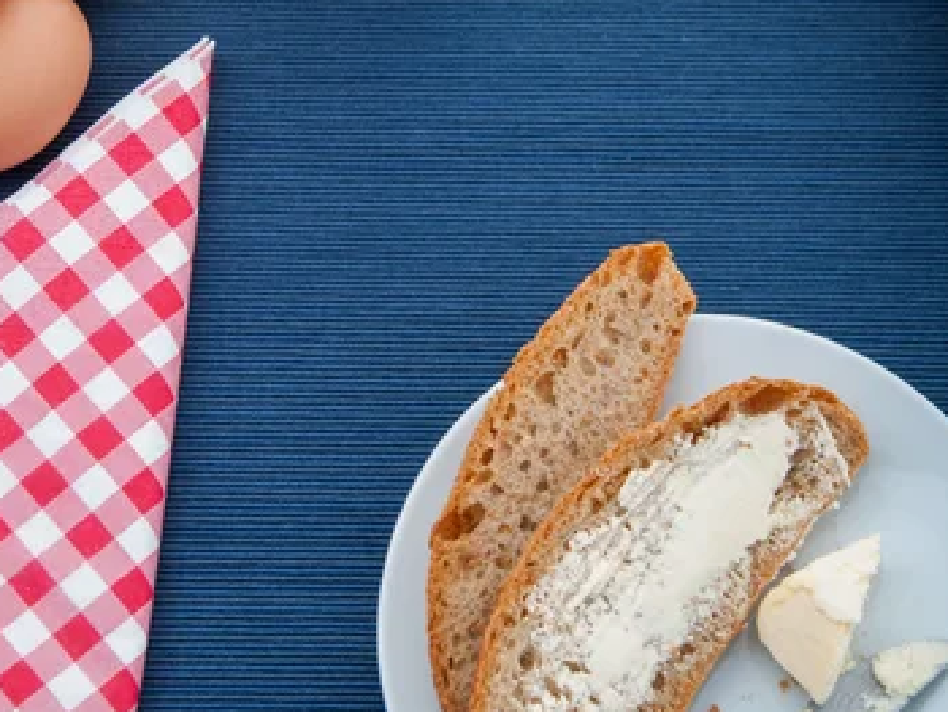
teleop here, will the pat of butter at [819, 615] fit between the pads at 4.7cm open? yep
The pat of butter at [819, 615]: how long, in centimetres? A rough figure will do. That's around 4cm.
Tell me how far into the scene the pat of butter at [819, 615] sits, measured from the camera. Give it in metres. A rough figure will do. I'd say 0.64m.
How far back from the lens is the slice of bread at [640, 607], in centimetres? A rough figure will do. Close to 64cm.
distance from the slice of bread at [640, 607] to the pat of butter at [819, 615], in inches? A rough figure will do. Approximately 2in.
